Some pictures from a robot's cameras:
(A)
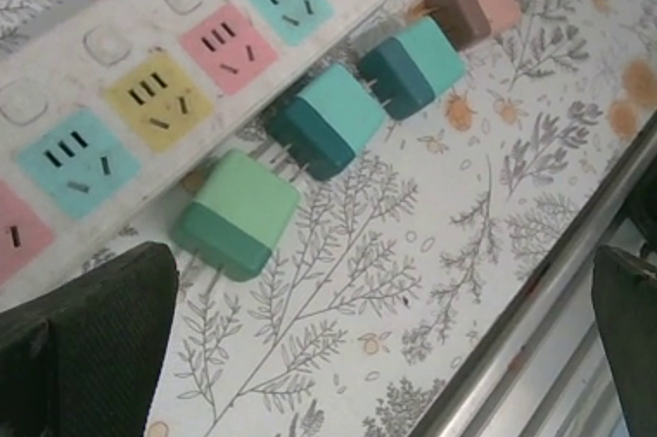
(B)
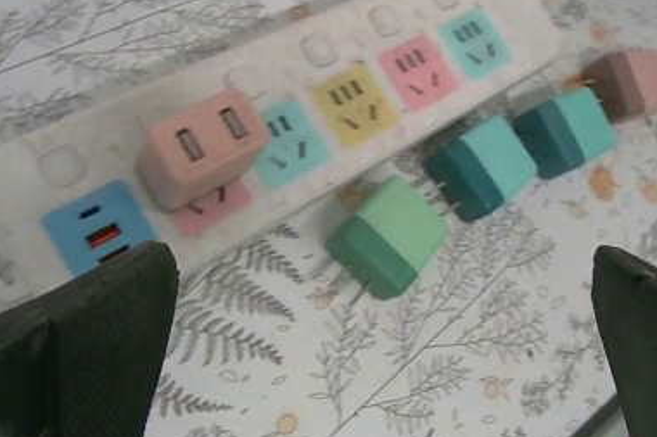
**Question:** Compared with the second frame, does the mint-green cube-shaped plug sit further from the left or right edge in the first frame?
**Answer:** right

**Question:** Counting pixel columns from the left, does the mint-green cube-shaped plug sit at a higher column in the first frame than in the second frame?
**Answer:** no

